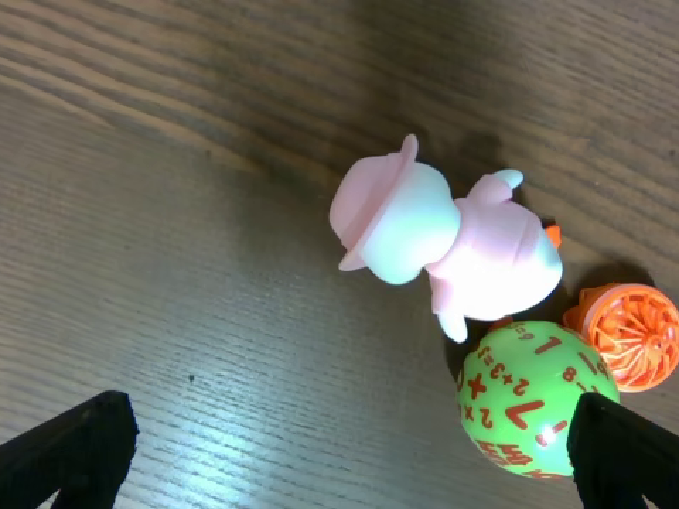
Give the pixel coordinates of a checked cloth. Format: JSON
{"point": null}
I need to know: is the pink toy located at [440, 249] over 4.2 inches from the camera? Format: JSON
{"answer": true}
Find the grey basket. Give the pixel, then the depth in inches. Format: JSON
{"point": null, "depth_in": null}
